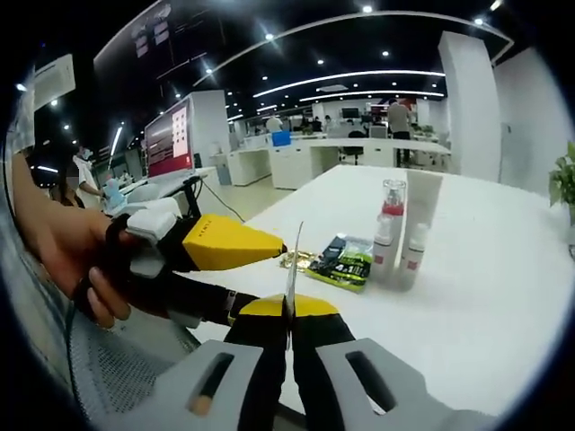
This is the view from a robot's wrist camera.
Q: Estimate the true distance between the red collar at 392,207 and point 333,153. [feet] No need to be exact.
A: 10
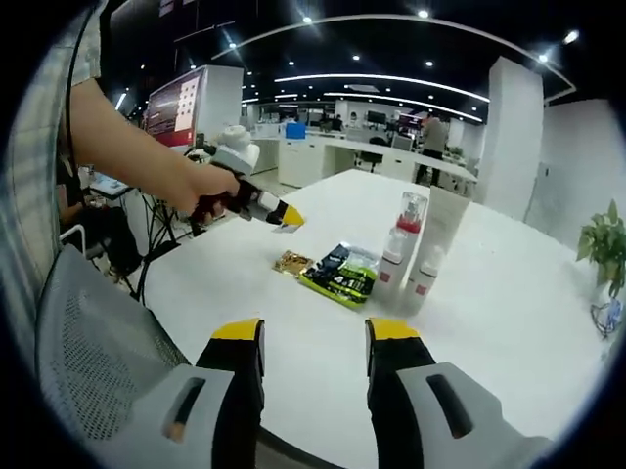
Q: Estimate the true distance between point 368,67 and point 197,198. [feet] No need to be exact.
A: 18
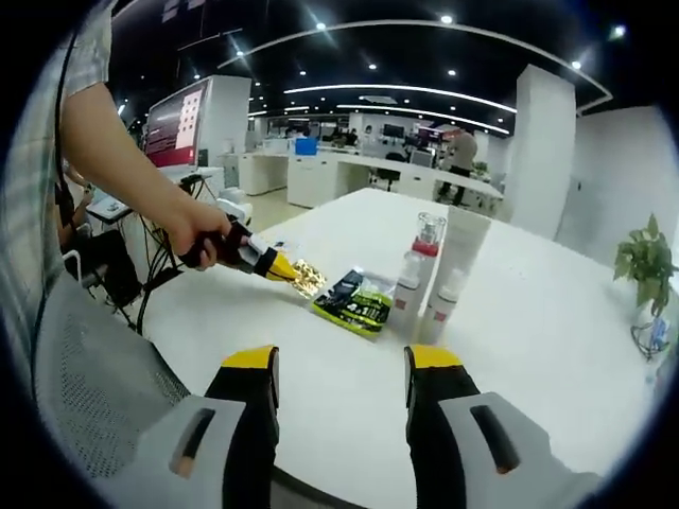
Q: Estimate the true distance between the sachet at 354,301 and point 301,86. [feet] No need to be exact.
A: 20
